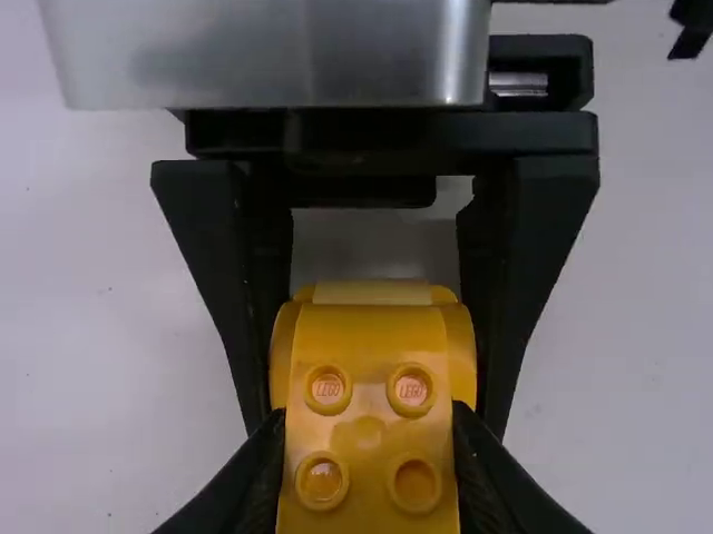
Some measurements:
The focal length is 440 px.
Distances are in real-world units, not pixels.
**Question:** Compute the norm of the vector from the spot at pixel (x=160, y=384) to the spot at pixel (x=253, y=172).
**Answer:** 8 centimeters

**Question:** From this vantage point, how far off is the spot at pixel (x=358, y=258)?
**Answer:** 16 centimeters

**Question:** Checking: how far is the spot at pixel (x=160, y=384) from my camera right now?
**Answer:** 14 centimeters

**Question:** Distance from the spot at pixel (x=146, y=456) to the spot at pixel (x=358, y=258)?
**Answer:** 9 centimeters

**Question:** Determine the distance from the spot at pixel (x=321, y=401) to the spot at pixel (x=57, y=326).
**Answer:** 12 centimeters

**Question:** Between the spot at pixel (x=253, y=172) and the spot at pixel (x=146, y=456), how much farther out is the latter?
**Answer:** 3 centimeters

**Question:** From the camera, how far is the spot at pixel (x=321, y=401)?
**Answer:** 8 centimeters

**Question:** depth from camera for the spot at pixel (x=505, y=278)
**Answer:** 10 centimeters

